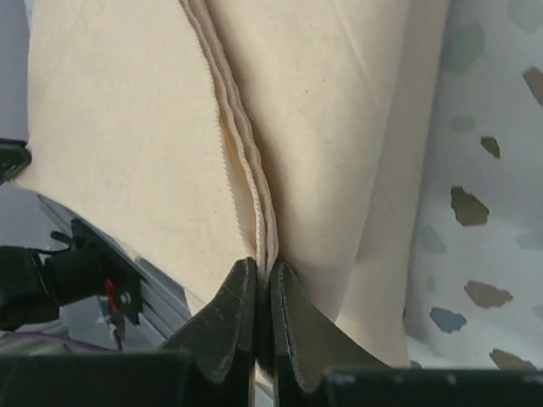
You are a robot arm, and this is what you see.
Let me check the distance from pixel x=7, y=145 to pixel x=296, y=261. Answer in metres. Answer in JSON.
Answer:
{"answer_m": 0.264}
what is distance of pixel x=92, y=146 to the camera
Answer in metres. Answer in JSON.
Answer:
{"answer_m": 0.252}
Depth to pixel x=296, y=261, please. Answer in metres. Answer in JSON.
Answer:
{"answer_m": 0.140}
